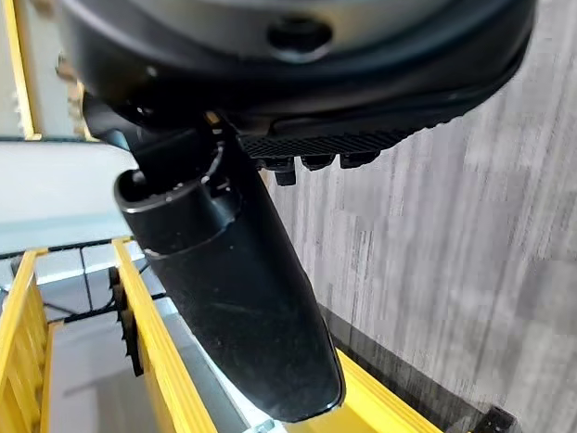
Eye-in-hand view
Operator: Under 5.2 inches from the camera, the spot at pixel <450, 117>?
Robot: yep
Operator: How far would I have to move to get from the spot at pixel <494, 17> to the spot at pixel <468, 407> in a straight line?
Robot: Best guess: 34.6 inches.
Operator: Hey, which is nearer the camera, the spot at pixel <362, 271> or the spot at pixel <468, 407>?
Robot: That's the spot at pixel <468, 407>.
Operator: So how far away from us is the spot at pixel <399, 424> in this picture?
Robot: 22.7 inches from the camera.
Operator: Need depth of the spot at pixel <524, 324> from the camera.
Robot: It's 21.8 inches away.
